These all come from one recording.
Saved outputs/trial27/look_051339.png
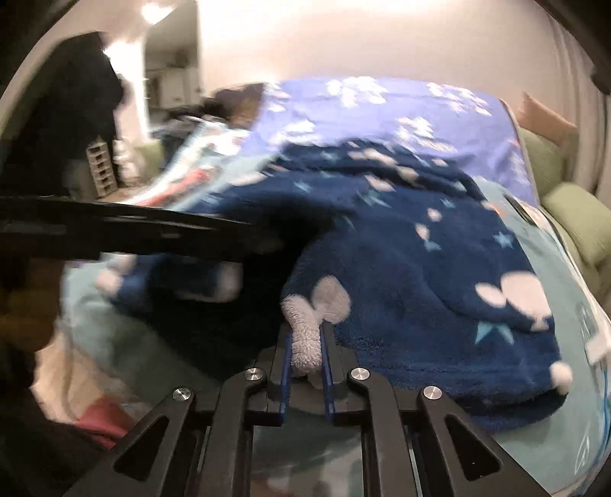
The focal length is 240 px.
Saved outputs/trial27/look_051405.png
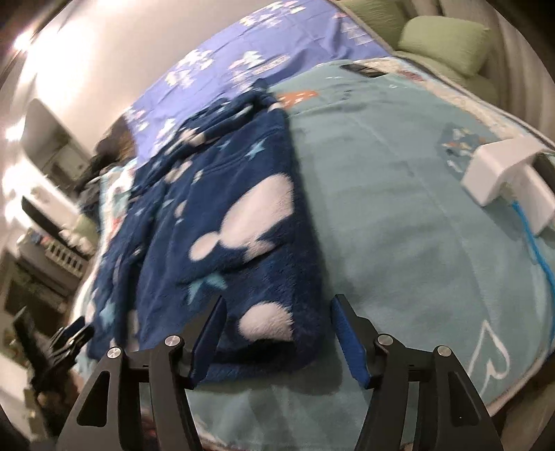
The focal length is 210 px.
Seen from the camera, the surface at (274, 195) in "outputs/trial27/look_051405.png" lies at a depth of 6 inches.
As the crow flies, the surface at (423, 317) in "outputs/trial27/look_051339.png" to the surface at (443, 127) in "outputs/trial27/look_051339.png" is 45 inches.
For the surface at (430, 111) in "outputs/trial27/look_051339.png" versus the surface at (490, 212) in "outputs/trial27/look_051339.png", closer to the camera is the surface at (490, 212) in "outputs/trial27/look_051339.png".
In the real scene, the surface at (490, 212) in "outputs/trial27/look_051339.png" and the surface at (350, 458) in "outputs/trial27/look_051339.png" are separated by 13 inches, point to point.
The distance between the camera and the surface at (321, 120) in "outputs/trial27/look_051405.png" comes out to 9 inches.
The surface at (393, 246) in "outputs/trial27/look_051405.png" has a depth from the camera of 5 inches.
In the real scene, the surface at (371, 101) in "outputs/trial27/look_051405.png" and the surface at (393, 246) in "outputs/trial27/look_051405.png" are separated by 10 inches, point to point.
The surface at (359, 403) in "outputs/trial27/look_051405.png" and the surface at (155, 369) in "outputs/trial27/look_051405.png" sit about 4 inches from each other.
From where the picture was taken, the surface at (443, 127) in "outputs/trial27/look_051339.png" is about 32 inches away.
